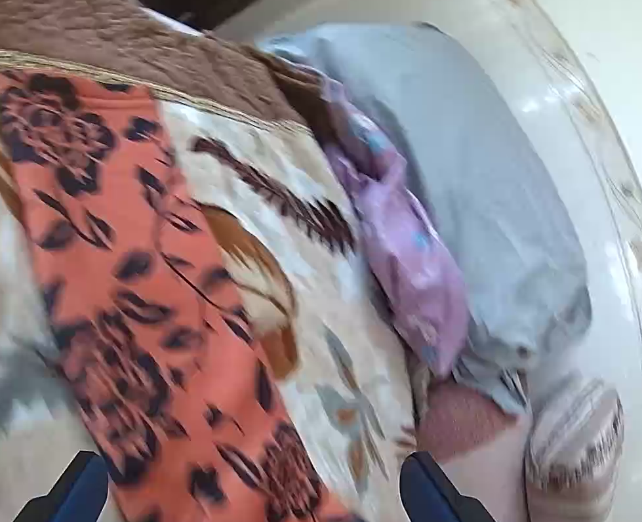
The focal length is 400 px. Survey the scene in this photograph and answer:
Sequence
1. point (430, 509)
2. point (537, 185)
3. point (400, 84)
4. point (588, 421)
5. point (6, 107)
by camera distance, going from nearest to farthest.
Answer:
point (430, 509) → point (6, 107) → point (588, 421) → point (400, 84) → point (537, 185)

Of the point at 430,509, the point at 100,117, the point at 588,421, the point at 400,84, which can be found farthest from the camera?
the point at 400,84

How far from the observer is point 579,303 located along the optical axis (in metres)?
0.707

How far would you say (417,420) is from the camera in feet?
1.703

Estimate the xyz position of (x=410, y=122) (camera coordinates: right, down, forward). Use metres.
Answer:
(0.135, -0.206, 0.561)

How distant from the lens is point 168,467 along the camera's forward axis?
14.8 cm

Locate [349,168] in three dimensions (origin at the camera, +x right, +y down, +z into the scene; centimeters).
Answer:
(3.8, -11.8, 50.2)

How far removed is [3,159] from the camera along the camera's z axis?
134 mm

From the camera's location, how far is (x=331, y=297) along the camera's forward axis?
39.8cm

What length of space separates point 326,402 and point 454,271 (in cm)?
27.2

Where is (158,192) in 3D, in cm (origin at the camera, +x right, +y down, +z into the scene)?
(-9.5, -4.4, 22.5)

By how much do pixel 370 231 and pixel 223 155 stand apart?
199mm

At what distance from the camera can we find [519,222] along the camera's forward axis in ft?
1.974

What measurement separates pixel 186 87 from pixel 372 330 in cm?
31.7

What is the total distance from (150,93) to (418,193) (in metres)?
0.364

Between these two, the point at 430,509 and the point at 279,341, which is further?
the point at 279,341

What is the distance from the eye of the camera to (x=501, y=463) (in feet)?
1.718

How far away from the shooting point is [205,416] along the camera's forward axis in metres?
0.180

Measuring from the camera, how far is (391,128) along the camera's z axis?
0.538 meters

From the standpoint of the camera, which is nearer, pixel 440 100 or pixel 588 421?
pixel 588 421

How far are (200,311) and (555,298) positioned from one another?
0.627 meters

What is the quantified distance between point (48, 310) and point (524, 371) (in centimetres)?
65.7

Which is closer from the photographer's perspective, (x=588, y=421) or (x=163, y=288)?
(x=163, y=288)
